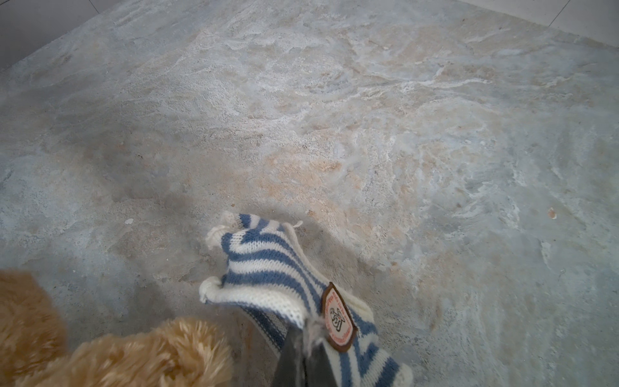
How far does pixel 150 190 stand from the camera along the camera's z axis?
0.26 m

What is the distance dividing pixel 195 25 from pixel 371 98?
340 mm

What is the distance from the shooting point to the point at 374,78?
1.008 feet

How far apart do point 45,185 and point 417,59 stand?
1.709 ft

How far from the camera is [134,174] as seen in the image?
0.27 m

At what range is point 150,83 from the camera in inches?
13.17

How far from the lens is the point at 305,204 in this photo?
23.8 centimetres

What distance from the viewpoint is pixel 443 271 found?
0.20 m

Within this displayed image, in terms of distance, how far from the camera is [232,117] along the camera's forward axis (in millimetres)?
295

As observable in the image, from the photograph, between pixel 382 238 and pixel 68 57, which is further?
pixel 68 57

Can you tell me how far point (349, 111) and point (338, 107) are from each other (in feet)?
0.05

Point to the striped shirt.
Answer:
[264, 264]

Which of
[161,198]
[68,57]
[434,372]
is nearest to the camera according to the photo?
[434,372]

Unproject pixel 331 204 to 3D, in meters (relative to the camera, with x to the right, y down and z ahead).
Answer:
(0.036, -0.004, 0.236)

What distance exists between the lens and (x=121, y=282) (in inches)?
8.59

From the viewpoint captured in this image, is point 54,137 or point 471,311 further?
point 54,137

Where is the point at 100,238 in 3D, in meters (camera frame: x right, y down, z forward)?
(-0.216, 0.030, 0.238)

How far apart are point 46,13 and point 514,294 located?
0.83m
